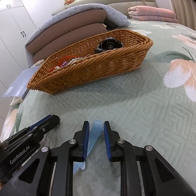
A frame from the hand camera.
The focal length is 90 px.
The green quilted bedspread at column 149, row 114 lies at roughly 11.2 cm from the camera.
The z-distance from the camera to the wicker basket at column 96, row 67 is 16.0 cm.
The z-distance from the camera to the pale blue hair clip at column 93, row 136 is 11.5 cm.
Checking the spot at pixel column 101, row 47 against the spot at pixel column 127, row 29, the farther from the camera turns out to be the spot at pixel column 127, row 29.
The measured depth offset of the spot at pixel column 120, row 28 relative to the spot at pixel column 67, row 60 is 25.5 cm.
